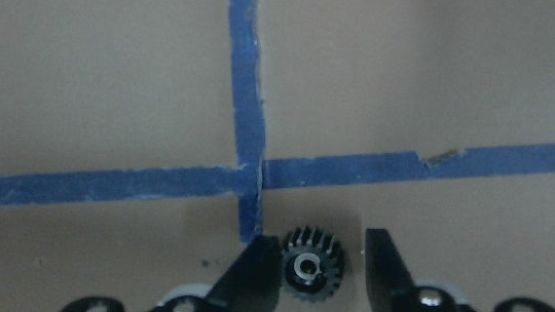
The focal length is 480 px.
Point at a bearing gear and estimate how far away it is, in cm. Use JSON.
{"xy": [312, 257], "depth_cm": 15.0}
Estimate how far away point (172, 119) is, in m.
0.15
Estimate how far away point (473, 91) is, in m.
0.16
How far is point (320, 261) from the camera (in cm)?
15.0
